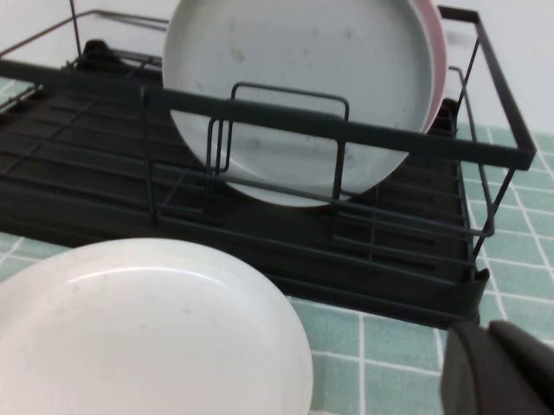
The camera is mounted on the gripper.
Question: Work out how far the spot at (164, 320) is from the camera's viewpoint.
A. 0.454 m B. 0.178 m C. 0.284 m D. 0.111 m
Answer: C

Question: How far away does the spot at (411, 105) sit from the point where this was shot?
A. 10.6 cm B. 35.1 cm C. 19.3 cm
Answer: B

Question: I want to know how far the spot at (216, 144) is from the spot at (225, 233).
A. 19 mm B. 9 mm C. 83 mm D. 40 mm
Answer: C

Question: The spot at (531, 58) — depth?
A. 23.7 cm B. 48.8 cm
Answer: B

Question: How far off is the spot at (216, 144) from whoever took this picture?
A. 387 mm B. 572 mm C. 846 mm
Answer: A

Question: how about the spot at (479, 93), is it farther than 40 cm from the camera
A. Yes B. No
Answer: A

